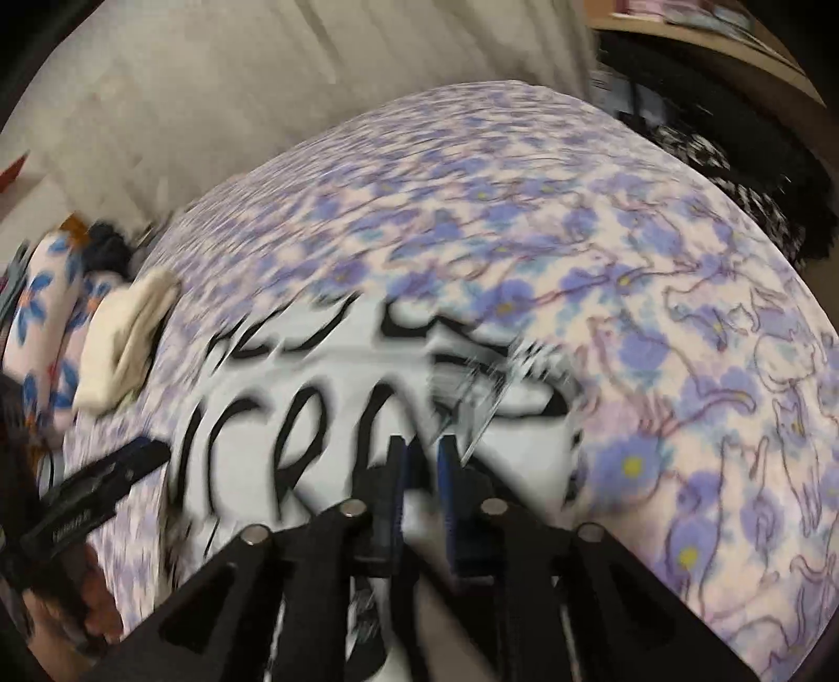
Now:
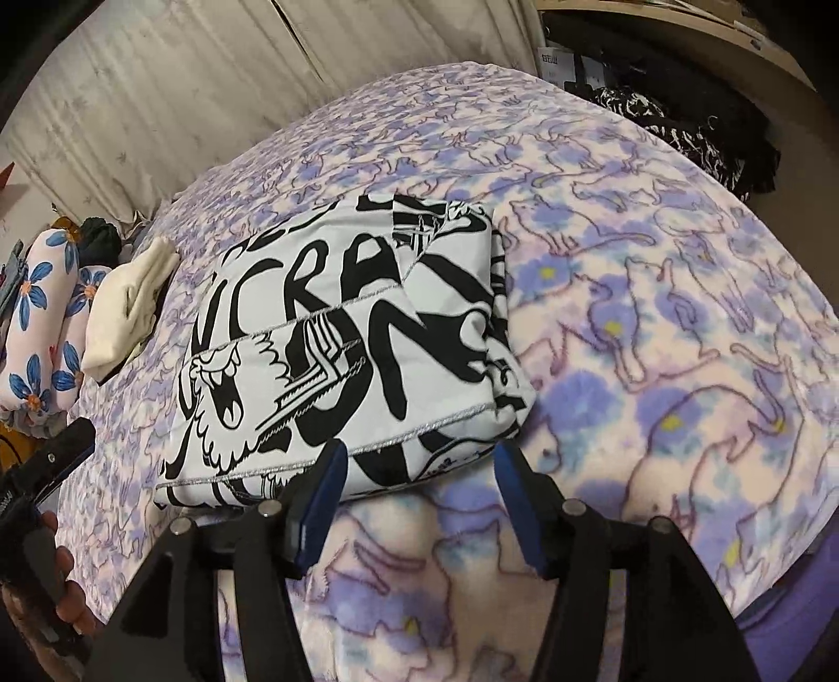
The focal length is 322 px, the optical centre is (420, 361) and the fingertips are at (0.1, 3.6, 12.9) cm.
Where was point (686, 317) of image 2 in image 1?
[764, 532]
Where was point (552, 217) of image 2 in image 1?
[644, 358]
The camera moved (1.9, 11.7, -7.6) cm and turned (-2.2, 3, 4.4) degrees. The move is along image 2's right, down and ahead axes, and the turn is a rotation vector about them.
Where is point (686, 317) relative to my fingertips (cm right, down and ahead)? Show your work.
In image 1: (764, 532)
Lens distortion: too large to triangulate
Estimated depth ≈ 17.4 cm
Right of the camera ≈ 19.5 cm
Down from the camera ≈ -3.2 cm
From the fingertips = (right, down, depth) - fingertips = (19.5, -3.2, 17.4) - (0.1, 3.6, 12.9) = (19.4, -6.8, 4.5) cm
Would closing now pinch that exact spot? no
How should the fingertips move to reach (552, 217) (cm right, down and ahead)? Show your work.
In image 1: (644, 358)
Lens distortion: too large to triangulate
Estimated depth ≈ 26.9 cm
Right of the camera ≈ 12.7 cm
Down from the camera ≈ -13.8 cm
From the fingertips = (right, down, depth) - fingertips = (12.7, -13.8, 26.9) - (0.1, 3.6, 12.9) = (12.6, -17.4, 14.0) cm
Would closing now pinch that exact spot? no
